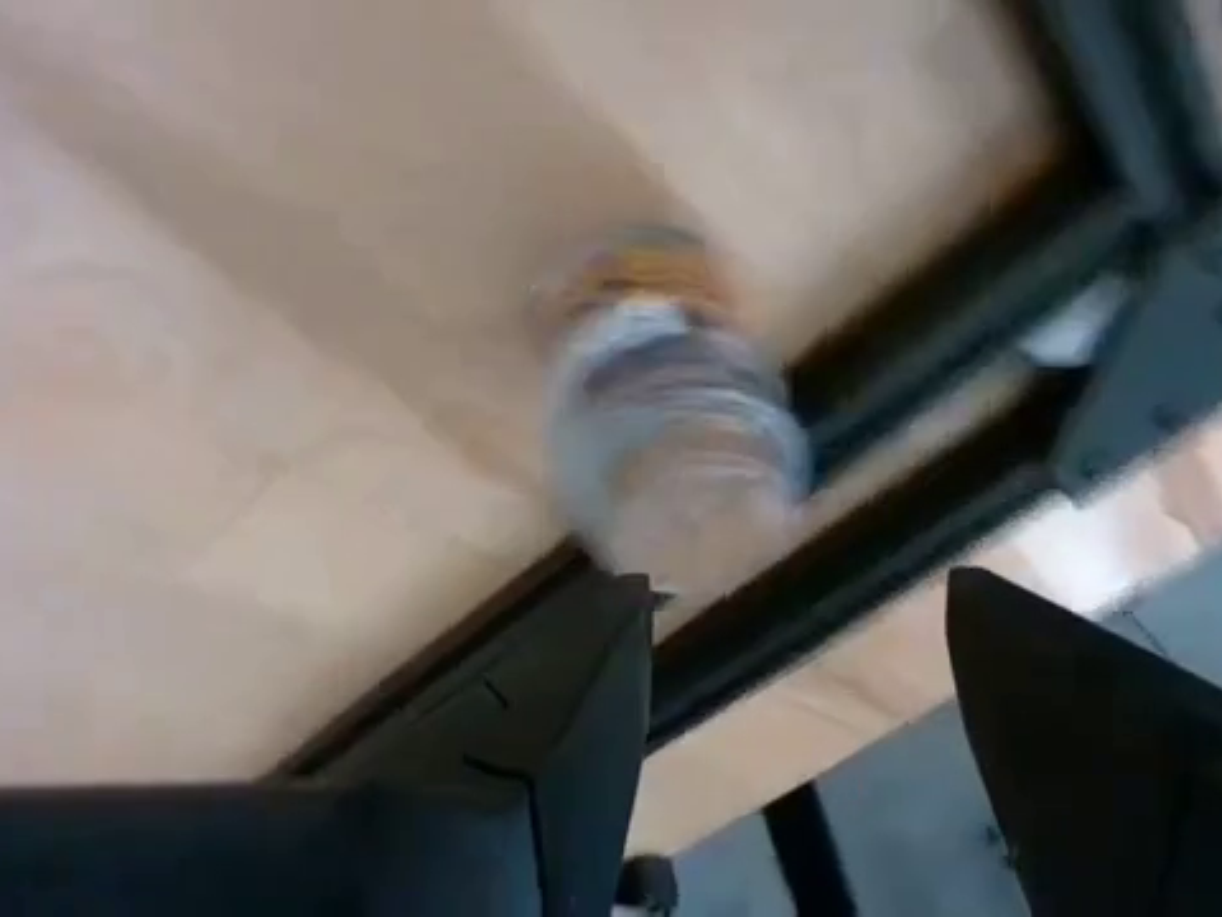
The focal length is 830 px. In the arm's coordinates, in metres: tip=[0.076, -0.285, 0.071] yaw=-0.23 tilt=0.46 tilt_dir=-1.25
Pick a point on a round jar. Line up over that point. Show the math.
Round jar: at (665, 419)
Spot straight below the gripper: (706, 403)
Offset right in the image ≈ -0.007 m
Offset up in the image ≈ -0.001 m
Image right, in the arm's axes = (cos(yaw), sin(yaw)) = (cos(-0.23), sin(-0.23)) = (0.974, -0.228)
Image up, in the arm's axes = (-sin(yaw), cos(yaw)) = (0.228, 0.974)
Move = offset right × image right + offset up × image up = -0.007 × (0.974, -0.228) + (-0.001) × (0.228, 0.974) = (-0.007, 0.001) m
Target = tip + move = (0.076, -0.285) + (-0.007, 0.001) = (0.069, -0.284) m
Length of the move = √((-0.007)² + 0.001²) = 0.007 m
Lined up before the move (within 0.02 m)? 0.007 < 0.02, so yes
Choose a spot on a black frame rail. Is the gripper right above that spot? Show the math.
Black frame rail: at (912, 551)
Spot straight below the gripper: (706, 403)
Offset right in the image ≈ 0.060 m
Offset up in the image ≈ -0.077 m
Image right, in the arm's axes = (cos(yaw), sin(yaw)) = (cos(-0.23), sin(-0.23)) = (0.974, -0.228)
Image up, in the arm's axes = (-sin(yaw), cos(yaw)) = (0.228, 0.974)
Move = offset right × image right + offset up × image up = 0.060 × (0.974, -0.228) + (-0.077) × (0.228, 0.974) = (0.041, -0.089) m
Target = tip + move = (0.076, -0.285) + (0.041, -0.089) = (0.117, -0.374) m
Length of the move = √(0.041² + (-0.089)²) = 0.098 m
Lined up (within 0.02 m)? 0.098 ≥ 0.02, so no
